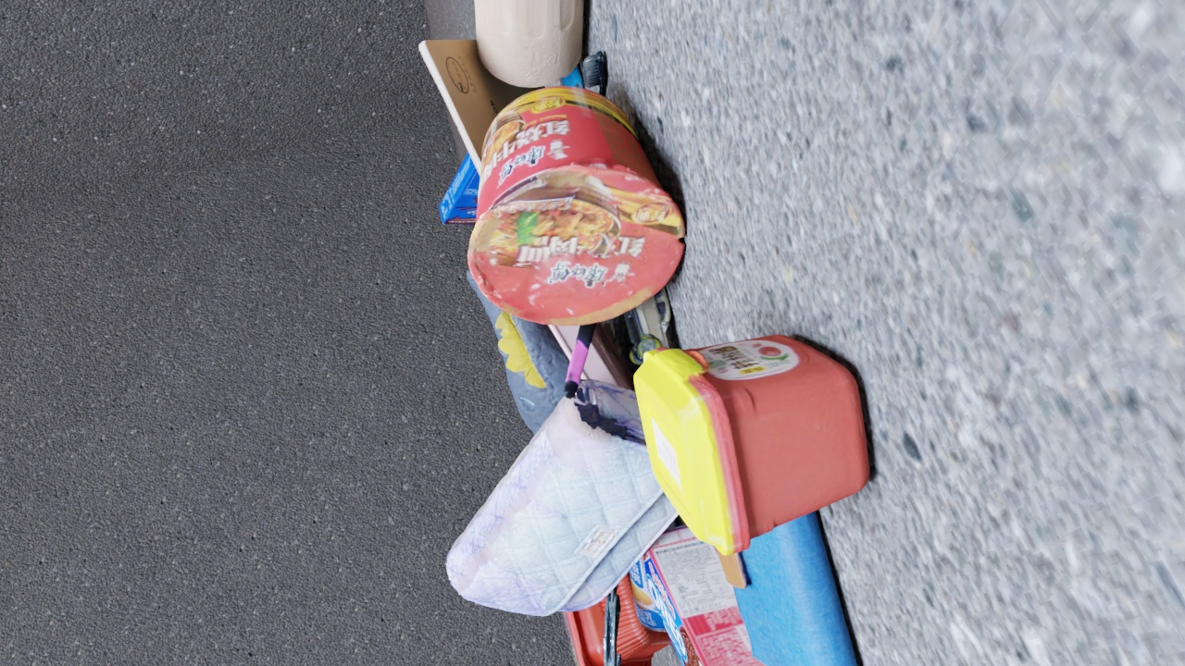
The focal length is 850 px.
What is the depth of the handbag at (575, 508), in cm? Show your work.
Endpoints: (631, 440), (505, 611)
Physical size: about 16.1 cm
Apparent size = sqrt((631 - 505)^2 + (611 - 440)^2) = 212 px
Distance = focal length * physical size / apparent size = 850 * 16.1 / 212 = 64.6 cm
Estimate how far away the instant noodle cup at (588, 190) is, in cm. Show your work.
Endpoints: (575, 87), (575, 325)
Physical size: about 15.9 cm
Apparent size = 325 - 87 = 238 px
Distance = focal length * physical size / apparent size = 850 * 15.9 / 238 = 56.8 cm
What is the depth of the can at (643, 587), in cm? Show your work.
Endpoints: (637, 560), (656, 631)
Physical size: about 7.2 cm
Apparent size = sqrt((656 - 637)^2 + (631 - 560)^2) = 73 px
Distance = focal length * physical size / apparent size = 850 * 7.2 / 73 = 83.8 cm
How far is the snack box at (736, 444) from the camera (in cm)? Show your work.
Endpoints: (646, 444), (867, 444)
Physical size: about 9.8 cm
Apparent size = 867 - 646 = 221 px
Distance = focal length * physical size / apparent size = 850 * 9.8 / 221 = 37.7 cm
